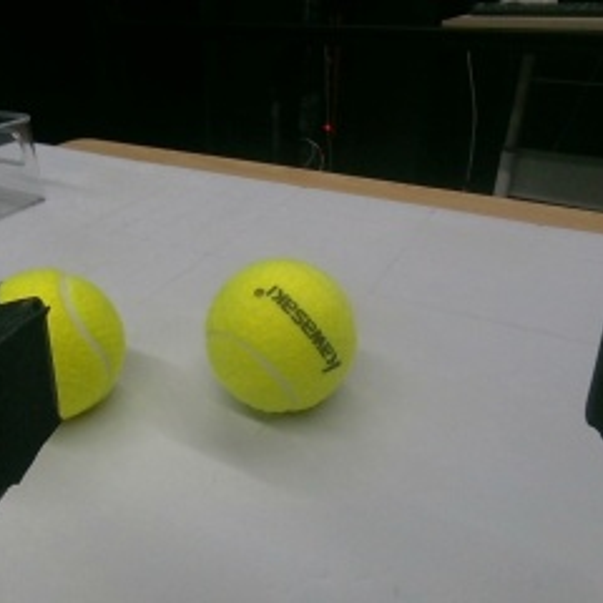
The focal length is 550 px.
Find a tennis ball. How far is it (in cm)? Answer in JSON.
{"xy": [282, 332], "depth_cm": 21.0}
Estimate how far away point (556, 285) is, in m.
0.336
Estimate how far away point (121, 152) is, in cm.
62.9
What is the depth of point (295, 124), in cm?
185.4
